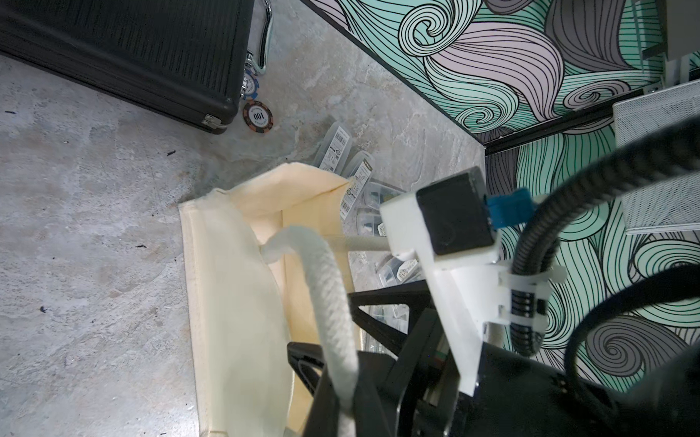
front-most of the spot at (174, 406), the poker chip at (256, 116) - The spot at (174, 406).
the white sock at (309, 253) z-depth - White sock not found.
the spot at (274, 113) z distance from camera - 37.0 centimetres.
